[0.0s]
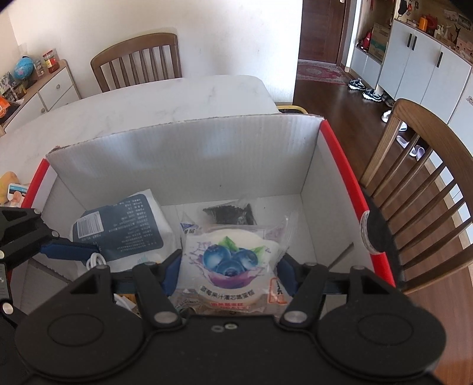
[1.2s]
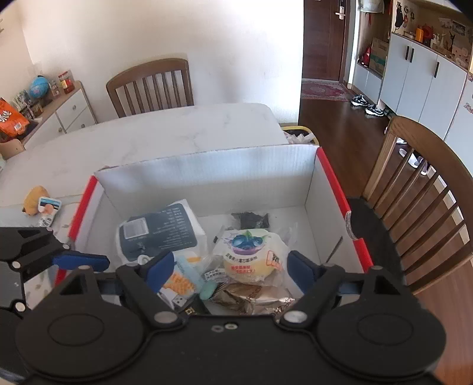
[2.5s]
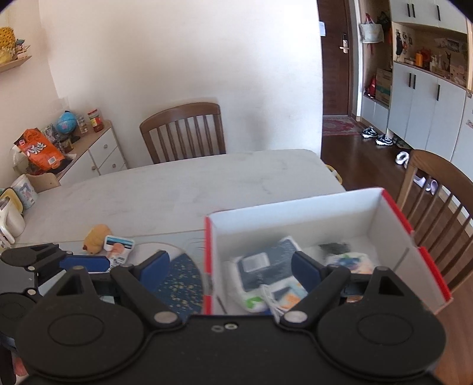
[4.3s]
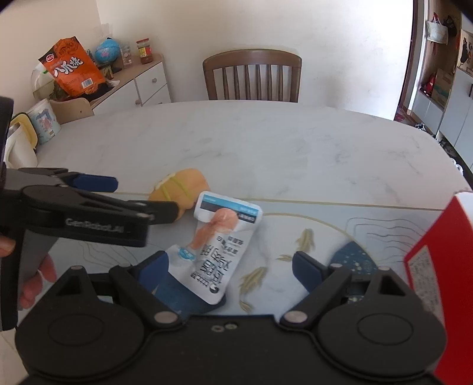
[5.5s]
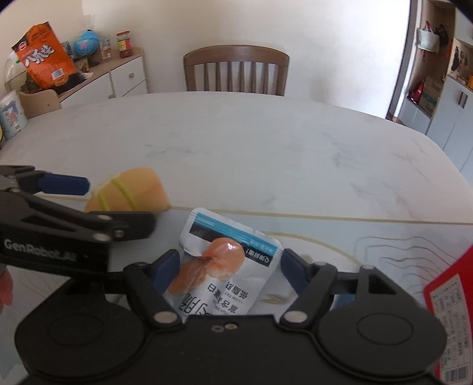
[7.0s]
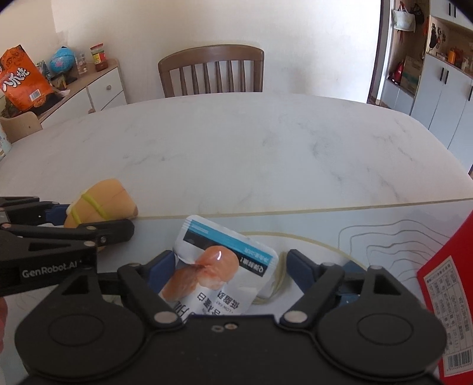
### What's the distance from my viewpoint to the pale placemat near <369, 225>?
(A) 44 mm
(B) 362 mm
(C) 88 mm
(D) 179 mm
D

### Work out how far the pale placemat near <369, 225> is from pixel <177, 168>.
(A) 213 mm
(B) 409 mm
A

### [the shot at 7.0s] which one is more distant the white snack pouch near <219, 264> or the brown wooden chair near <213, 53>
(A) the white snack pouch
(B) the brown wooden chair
B

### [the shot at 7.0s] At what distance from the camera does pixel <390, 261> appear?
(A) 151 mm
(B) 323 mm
A

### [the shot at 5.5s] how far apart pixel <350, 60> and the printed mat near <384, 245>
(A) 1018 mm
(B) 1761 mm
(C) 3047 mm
A

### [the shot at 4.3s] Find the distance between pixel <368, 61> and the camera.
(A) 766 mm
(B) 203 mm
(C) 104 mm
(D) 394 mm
A

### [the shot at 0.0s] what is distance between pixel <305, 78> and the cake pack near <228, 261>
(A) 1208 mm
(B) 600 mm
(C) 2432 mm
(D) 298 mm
C

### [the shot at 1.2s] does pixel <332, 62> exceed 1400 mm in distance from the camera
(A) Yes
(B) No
A

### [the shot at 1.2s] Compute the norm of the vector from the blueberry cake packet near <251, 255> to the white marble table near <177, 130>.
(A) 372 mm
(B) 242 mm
A

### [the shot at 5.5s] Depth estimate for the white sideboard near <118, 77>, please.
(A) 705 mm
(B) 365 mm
A

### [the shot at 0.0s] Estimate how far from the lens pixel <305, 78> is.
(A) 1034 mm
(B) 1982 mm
B

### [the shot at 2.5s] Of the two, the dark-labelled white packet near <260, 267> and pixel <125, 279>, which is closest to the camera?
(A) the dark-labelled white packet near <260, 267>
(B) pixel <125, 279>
B

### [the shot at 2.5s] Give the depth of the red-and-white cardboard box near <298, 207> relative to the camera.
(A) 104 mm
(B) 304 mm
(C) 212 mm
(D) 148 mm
B

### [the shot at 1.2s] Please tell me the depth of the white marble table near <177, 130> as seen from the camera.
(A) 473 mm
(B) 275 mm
A

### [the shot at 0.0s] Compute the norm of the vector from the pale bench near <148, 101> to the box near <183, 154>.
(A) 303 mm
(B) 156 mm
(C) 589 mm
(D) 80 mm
A

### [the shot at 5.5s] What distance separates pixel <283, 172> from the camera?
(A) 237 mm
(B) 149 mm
A

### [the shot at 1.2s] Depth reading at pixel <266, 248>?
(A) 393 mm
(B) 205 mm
B

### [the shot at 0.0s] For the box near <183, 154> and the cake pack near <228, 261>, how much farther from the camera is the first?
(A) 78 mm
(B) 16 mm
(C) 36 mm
A

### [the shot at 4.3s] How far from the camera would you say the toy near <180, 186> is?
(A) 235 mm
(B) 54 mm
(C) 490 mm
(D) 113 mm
A

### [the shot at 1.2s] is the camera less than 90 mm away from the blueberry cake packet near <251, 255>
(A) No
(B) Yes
A

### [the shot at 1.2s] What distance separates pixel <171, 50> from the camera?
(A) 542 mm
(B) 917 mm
B

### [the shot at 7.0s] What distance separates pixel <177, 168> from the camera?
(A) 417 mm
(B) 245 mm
B

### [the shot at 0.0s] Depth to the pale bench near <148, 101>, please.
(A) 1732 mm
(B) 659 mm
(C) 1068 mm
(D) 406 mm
D

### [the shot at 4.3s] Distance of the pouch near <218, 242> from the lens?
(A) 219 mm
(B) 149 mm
A

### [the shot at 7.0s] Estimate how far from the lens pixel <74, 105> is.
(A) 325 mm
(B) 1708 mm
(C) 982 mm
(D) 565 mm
D

